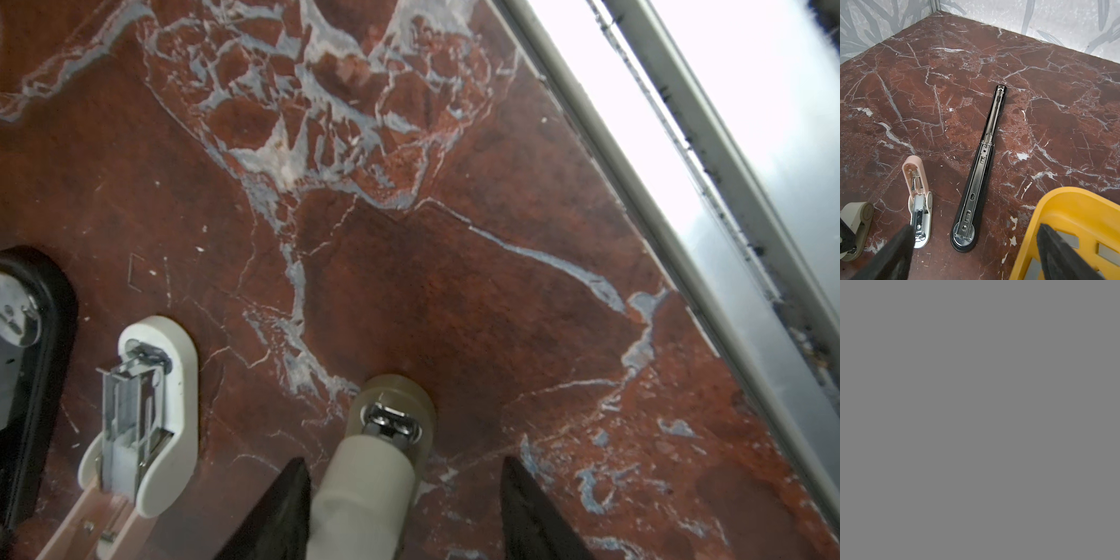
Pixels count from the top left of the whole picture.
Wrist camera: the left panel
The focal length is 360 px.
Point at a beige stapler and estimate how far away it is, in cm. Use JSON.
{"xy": [382, 452], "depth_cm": 8.8}
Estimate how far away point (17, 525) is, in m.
0.197
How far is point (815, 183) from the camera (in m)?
0.078
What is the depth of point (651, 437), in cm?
10.2
